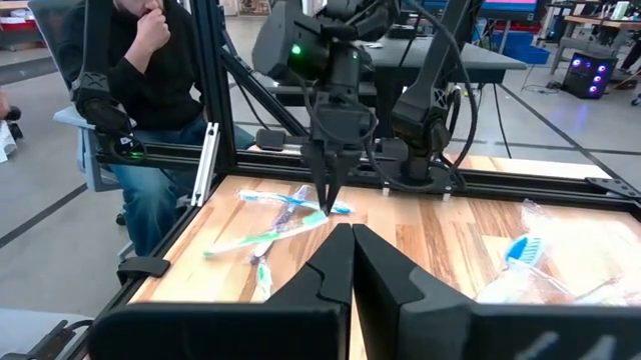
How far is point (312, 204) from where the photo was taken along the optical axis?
1.796 feet

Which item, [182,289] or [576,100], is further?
[576,100]

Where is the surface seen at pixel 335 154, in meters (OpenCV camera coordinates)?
(0.018, -0.032, 0.387)

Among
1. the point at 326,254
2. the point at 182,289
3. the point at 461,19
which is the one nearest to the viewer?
the point at 326,254

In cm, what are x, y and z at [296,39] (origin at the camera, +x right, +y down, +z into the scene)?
(-2.5, -15.0, 34.2)

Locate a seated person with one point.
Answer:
[150,69]

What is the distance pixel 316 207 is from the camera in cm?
54.5

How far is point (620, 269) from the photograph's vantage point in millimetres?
443

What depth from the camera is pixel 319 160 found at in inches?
15.28

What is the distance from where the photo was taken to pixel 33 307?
1.285 meters

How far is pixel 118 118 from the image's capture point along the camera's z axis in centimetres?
61.4

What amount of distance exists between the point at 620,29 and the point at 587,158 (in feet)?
8.067

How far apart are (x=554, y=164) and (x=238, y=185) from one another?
25.94 inches

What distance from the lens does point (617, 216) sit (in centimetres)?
54.6

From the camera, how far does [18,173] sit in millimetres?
2133

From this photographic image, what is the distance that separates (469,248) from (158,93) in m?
1.070

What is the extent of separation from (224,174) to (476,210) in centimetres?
46.5

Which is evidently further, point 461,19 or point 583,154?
point 583,154
